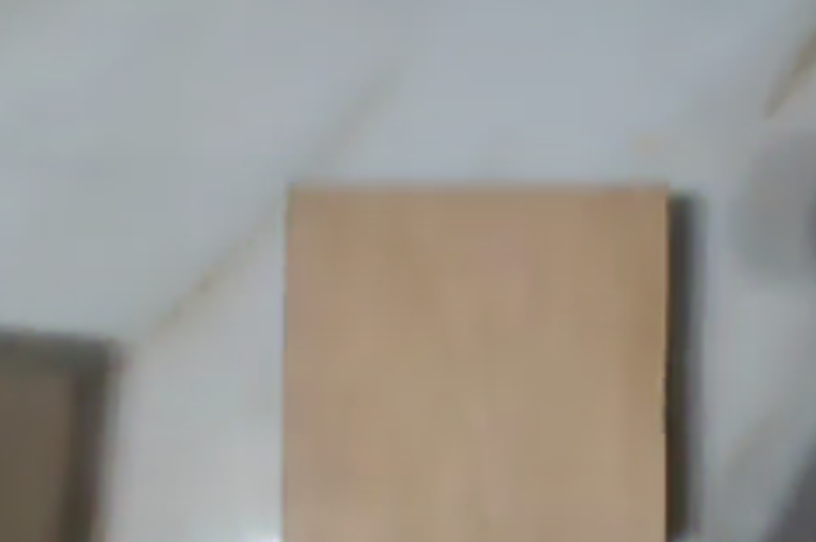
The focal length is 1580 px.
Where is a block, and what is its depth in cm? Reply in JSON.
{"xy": [474, 295], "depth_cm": 23.5}
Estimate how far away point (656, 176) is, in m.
0.292
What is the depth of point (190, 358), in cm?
29.6
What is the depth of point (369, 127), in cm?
29.4
